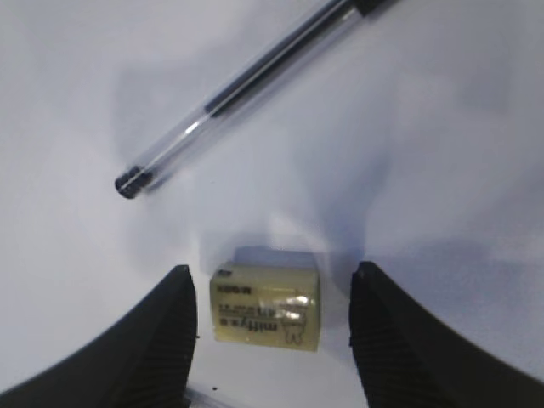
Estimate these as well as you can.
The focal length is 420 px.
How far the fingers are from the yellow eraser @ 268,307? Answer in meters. 0.009
